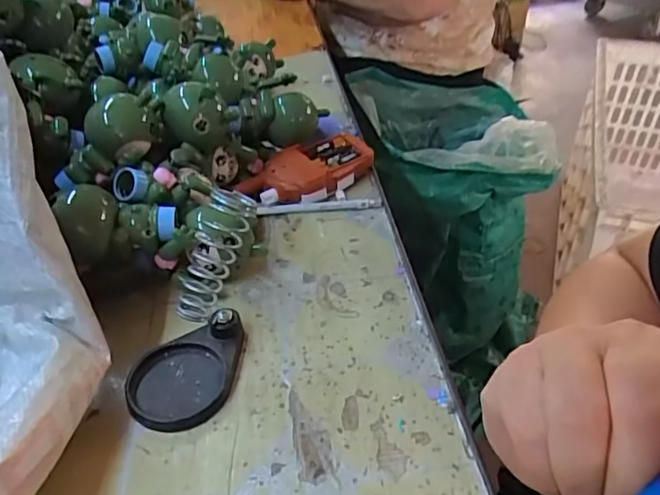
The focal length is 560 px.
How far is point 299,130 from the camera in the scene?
557 millimetres

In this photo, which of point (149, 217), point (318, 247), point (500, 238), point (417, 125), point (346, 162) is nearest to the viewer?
point (149, 217)

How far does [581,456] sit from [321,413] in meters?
0.206

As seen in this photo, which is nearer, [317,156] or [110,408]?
[110,408]

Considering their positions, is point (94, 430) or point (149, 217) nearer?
point (94, 430)

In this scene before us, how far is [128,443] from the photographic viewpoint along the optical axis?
337mm

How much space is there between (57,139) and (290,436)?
30.9 cm

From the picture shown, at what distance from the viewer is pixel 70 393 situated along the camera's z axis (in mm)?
308

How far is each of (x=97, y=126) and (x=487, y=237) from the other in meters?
0.667

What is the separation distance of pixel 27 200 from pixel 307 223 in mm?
242

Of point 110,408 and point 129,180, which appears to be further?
point 129,180

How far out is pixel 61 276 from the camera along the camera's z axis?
32.7 cm

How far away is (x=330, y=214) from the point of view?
508 millimetres

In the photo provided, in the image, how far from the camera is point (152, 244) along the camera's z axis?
0.406 meters

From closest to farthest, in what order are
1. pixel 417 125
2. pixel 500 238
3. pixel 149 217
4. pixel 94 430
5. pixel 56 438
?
pixel 56 438 → pixel 94 430 → pixel 149 217 → pixel 500 238 → pixel 417 125

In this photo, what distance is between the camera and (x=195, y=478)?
31.8 centimetres

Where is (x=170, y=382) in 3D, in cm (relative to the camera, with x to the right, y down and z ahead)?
(-10.6, 9.0, 36.7)

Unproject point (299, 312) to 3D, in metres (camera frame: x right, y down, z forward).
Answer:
(-0.023, 0.049, 0.419)

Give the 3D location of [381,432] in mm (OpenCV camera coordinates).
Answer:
(31, 112, 339)

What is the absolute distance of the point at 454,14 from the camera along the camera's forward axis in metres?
1.014

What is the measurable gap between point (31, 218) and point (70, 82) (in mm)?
204

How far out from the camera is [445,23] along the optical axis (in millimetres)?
1016
